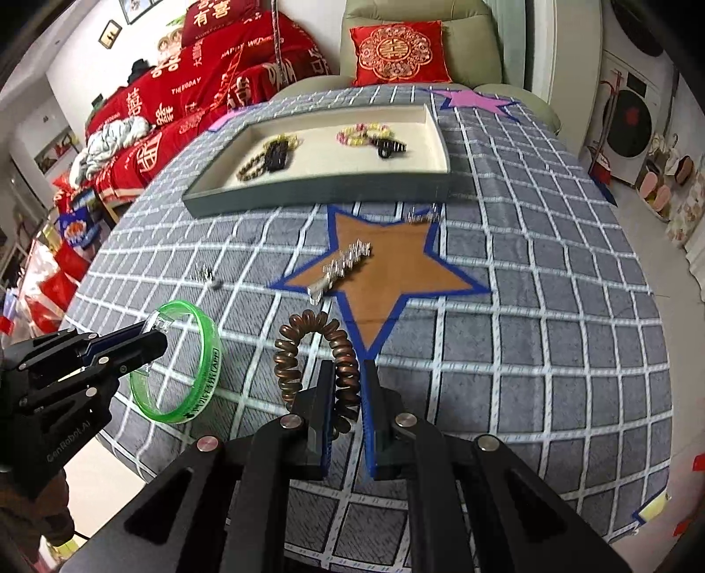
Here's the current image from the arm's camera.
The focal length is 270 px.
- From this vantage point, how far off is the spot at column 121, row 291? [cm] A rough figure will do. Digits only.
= 25
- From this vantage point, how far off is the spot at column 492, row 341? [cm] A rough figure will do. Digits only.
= 16
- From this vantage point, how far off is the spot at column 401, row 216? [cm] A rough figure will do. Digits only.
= 23
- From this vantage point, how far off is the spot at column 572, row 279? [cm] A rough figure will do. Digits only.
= 16
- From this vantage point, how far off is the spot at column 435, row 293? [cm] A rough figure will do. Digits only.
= 18
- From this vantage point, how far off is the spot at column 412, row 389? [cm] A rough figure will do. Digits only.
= 15
